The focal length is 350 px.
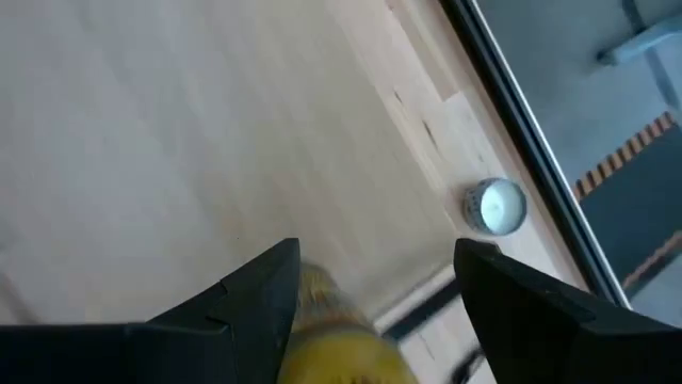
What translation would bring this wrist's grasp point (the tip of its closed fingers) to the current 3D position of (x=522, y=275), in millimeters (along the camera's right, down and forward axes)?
(29, 0, -32)

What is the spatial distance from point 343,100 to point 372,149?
3.3 centimetres

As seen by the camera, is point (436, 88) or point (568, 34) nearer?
point (436, 88)

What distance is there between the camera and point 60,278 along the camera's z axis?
0.547 ft

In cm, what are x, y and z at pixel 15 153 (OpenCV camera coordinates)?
(-15.8, -1.9, 16.3)

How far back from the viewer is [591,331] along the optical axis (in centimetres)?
5.5

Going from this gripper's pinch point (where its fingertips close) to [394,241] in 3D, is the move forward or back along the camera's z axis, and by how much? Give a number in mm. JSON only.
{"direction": "forward", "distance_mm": 100}

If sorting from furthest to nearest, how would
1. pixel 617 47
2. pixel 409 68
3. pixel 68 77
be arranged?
pixel 617 47 → pixel 409 68 → pixel 68 77

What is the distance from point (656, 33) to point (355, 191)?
73.90 inches

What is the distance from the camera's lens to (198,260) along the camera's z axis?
18.2cm

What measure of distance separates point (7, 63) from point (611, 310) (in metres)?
0.246

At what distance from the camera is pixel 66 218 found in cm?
16.7

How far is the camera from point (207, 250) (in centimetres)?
18.3

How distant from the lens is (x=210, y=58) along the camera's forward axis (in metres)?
0.184

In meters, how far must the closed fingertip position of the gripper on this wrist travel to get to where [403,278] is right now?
0.110

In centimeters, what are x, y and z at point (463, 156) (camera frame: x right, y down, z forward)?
(12.8, -4.1, 38.8)

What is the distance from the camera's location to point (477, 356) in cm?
38.8

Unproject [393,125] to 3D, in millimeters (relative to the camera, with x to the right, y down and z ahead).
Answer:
(27, -41, 210)

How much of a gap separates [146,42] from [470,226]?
13.41 inches

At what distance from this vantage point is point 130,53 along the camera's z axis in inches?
6.88

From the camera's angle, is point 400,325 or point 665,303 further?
point 665,303

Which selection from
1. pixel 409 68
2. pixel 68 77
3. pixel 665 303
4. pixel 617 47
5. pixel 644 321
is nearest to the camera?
pixel 644 321

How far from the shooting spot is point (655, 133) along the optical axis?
1.536 metres

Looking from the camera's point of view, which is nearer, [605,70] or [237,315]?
[237,315]

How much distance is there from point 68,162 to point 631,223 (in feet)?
6.297

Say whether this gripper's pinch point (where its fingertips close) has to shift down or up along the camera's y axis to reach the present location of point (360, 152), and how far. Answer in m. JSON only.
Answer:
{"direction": "up", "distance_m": 0.043}

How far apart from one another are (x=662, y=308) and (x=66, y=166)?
2154mm
